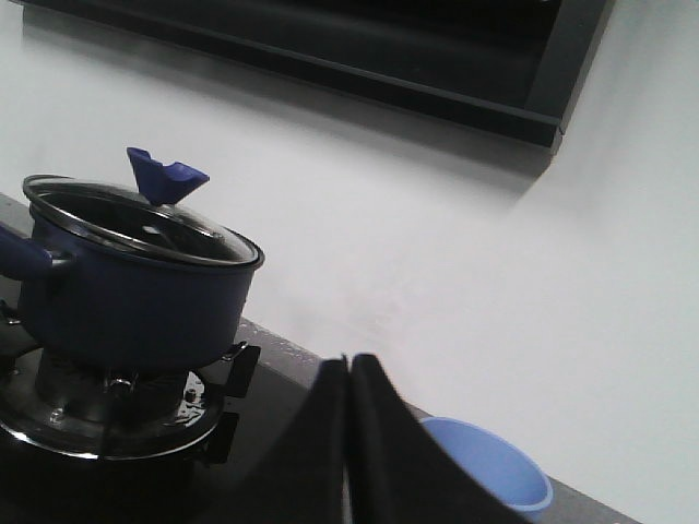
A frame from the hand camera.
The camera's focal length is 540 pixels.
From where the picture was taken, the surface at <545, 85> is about 0.464 metres away.
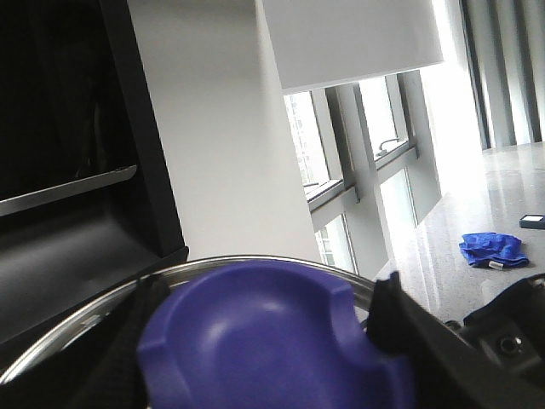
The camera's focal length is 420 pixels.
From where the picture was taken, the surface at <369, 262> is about 1.831 metres away.
